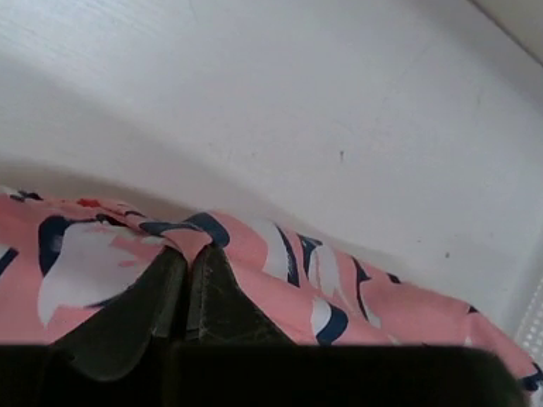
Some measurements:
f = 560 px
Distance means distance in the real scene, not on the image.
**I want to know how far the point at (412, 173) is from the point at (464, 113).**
Close to 3.1 inches.

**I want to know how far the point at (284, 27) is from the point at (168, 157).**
Close to 4.8 inches.

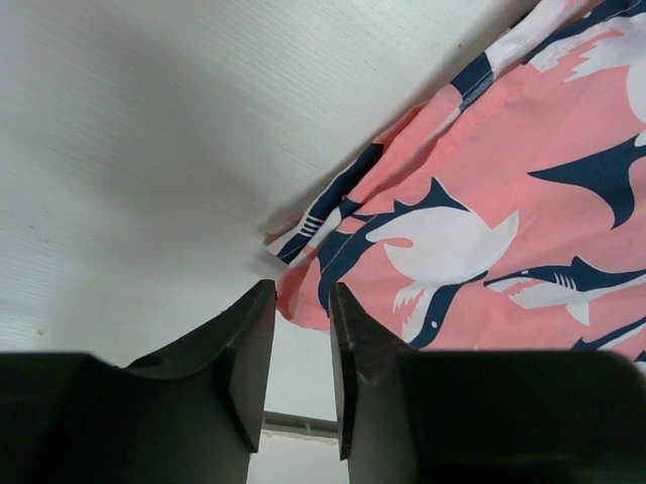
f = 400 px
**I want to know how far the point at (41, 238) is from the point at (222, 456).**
Close to 6.2 inches.

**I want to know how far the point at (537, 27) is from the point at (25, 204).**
Close to 8.6 inches.

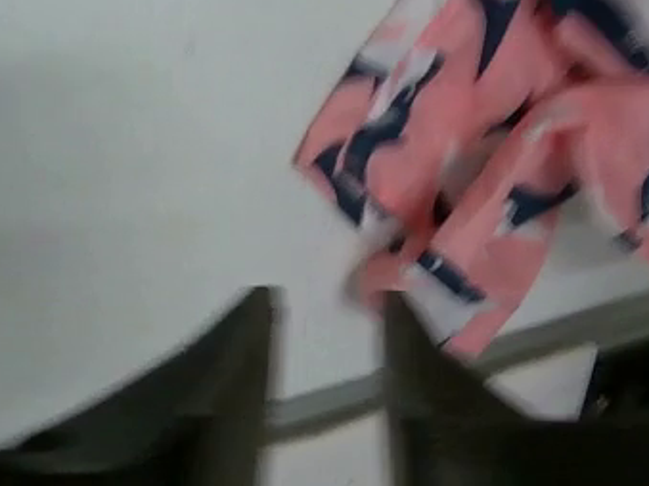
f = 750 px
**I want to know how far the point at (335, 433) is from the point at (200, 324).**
Close to 5.0 inches.

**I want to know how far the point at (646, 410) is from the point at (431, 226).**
Close to 12.5 inches.

